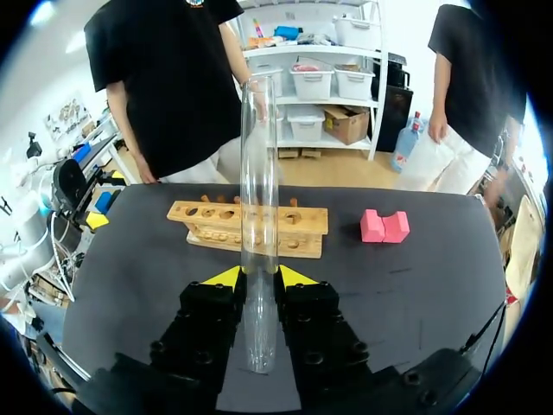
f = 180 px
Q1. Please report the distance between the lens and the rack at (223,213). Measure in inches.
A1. Roughly 10.0 in.

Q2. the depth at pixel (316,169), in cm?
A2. Roughly 151.6 cm.

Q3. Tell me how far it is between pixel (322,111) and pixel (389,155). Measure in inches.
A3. Roughly 32.6 in.

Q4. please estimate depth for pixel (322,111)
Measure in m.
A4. Roughly 1.381 m.

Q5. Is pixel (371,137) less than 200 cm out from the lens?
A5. Yep.

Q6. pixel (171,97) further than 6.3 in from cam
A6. Yep.

